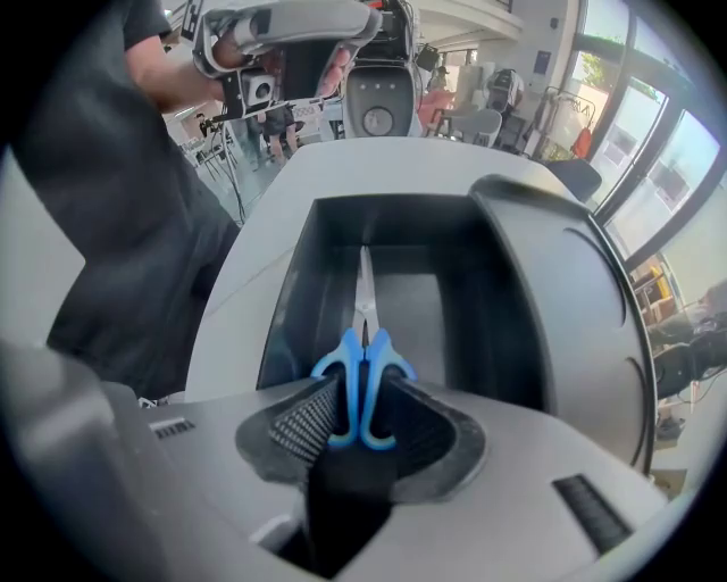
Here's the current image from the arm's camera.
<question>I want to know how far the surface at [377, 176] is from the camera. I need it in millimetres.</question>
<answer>245 mm</answer>
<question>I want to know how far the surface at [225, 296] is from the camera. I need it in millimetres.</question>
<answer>166 mm</answer>
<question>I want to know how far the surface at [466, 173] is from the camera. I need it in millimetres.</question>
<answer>249 mm</answer>
